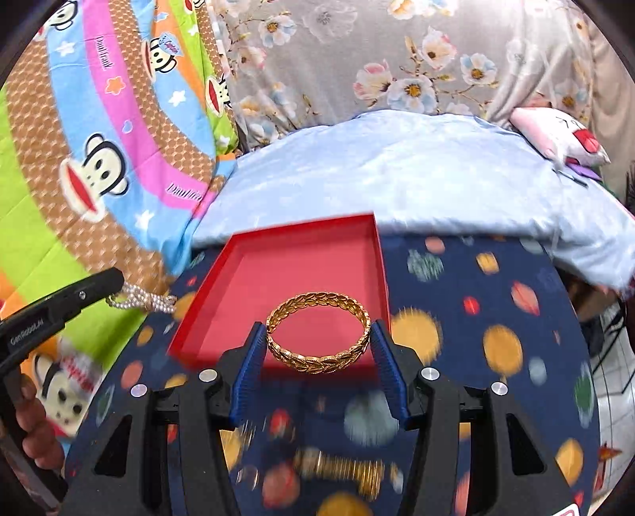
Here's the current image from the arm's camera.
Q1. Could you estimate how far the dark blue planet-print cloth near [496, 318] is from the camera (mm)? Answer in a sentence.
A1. In camera coordinates, the dark blue planet-print cloth near [496, 318] has a depth of 227 millimetres.

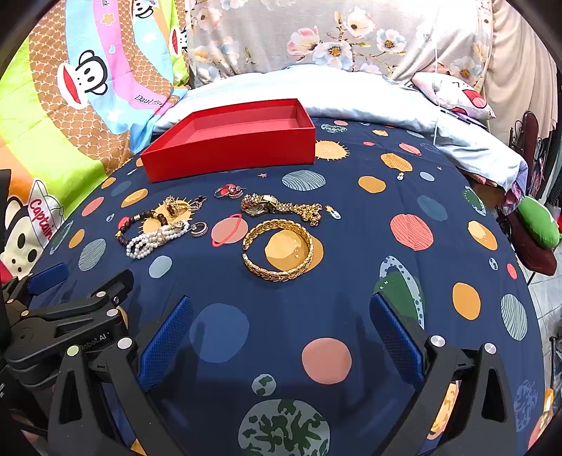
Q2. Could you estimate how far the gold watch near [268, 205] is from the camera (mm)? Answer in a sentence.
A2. In camera coordinates, the gold watch near [268, 205] has a depth of 204 millimetres.

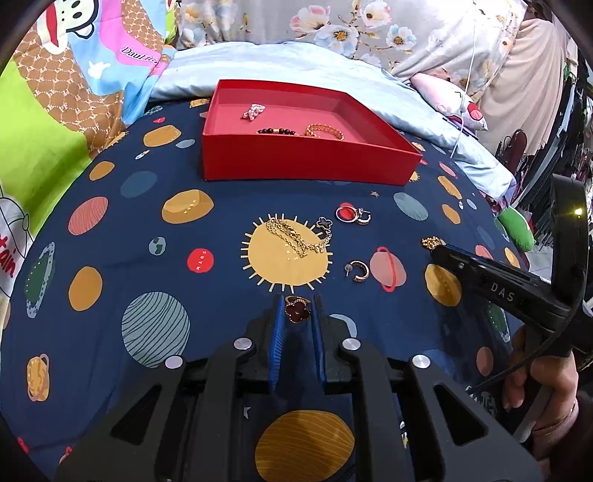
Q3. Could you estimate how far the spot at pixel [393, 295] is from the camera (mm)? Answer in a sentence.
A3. In camera coordinates, the spot at pixel [393, 295] has a depth of 162 millimetres.

